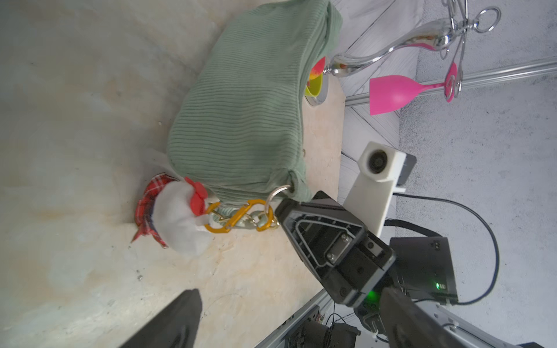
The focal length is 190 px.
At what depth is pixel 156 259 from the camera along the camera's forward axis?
0.198 meters

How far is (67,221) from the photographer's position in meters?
0.144

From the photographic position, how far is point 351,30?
0.543 meters

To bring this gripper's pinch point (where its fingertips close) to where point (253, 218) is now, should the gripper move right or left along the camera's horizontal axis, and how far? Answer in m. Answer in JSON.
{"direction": "left", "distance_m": 0.024}

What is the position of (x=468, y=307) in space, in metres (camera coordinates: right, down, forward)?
(0.568, 0.356, 0.601)

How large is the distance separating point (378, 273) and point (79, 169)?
25.3cm

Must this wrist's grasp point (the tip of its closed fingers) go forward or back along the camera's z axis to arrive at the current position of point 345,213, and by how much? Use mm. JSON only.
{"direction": "forward", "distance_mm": 85}

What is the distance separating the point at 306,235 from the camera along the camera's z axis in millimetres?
181

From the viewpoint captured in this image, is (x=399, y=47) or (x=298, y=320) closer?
(x=399, y=47)

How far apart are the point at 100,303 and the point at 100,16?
0.217m

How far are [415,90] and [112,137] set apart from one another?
0.553 meters

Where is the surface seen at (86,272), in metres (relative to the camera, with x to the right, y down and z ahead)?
(-0.156, 0.065, 0.153)

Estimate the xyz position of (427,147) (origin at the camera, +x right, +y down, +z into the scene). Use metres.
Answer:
(0.513, -0.127, 0.705)

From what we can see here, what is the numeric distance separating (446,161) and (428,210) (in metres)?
0.172

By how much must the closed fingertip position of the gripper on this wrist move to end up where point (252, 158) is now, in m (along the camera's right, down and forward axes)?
(-0.026, -0.070, 0.065)

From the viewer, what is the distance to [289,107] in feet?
0.538

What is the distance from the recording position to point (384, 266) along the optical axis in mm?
169

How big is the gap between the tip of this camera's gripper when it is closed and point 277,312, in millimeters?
376

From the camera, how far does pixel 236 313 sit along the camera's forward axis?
304mm

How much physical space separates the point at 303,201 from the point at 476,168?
77.3cm

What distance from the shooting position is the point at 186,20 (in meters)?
0.215

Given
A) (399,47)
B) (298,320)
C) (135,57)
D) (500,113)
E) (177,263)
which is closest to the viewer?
(135,57)

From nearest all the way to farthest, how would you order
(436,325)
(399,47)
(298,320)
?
1. (436,325)
2. (399,47)
3. (298,320)

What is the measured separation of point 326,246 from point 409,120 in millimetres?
769

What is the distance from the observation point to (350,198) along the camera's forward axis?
8.19 inches

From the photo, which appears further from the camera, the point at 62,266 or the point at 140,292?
the point at 140,292

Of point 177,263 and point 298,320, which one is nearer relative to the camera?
point 177,263
